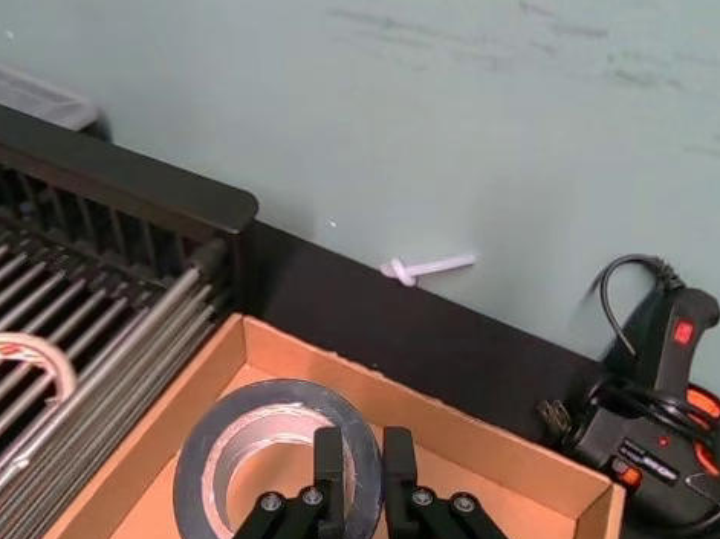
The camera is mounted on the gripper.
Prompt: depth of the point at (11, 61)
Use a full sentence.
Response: Along the camera's viewing axis, the point at (11, 61) is 47.8 centimeters out.

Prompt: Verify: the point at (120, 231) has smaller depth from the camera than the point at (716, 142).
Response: No.

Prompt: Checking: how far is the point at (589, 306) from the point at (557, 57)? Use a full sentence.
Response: The vector from the point at (589, 306) to the point at (557, 57) has a length of 14.9 centimeters.

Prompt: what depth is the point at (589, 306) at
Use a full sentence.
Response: Seen from the camera, the point at (589, 306) lies at a depth of 35.7 centimeters.

